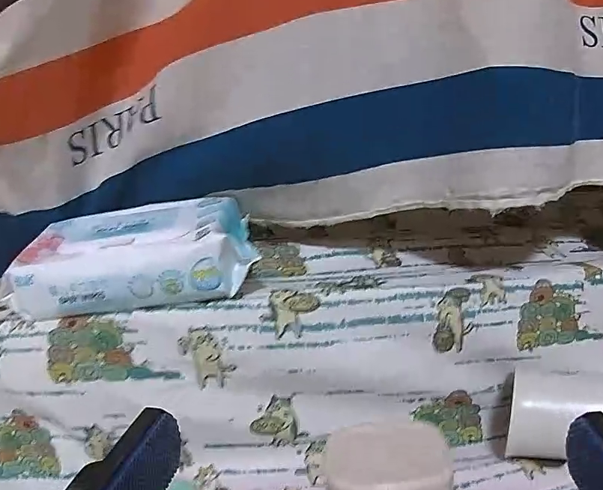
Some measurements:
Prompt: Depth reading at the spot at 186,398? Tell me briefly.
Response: Depth: 34.6 cm.

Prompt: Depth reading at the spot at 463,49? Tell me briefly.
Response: Depth: 32.7 cm.

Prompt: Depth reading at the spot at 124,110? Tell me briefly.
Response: Depth: 40.8 cm.

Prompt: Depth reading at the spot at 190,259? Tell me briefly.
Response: Depth: 33.3 cm.

